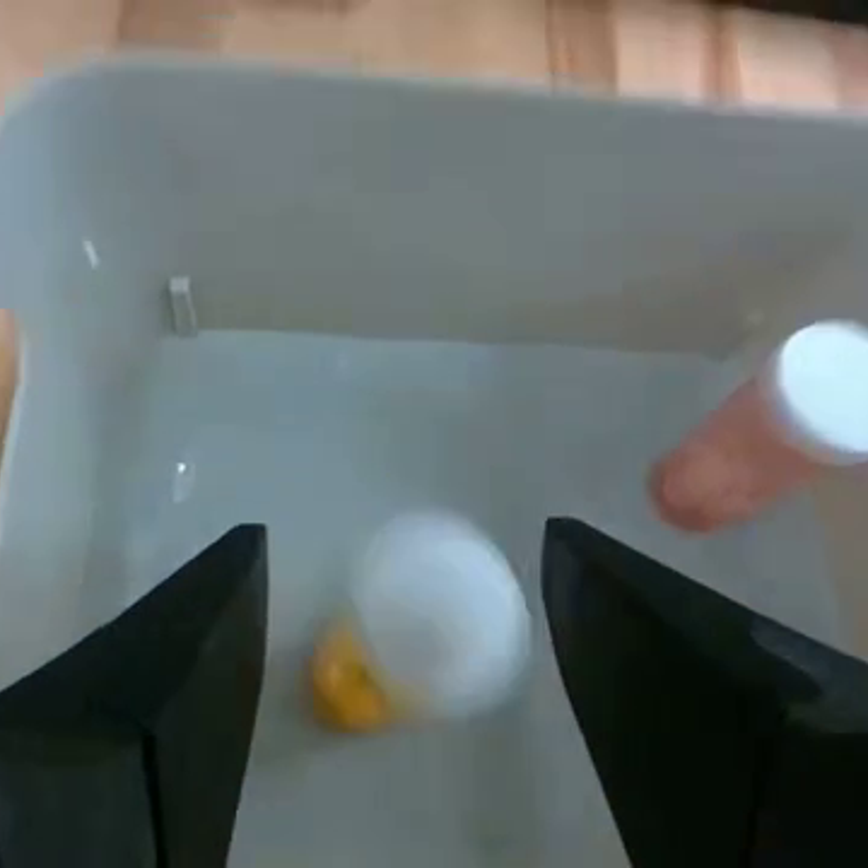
<question>Which direction, right or left, would you tug the small bottle at (820, 413) to get it nearer the middle of the image?</question>
<answer>left</answer>
<question>From the camera's view, which way would the small bottle at (820, 413) have to be slid to move it toward the gripper, right or left?</question>
<answer>left</answer>
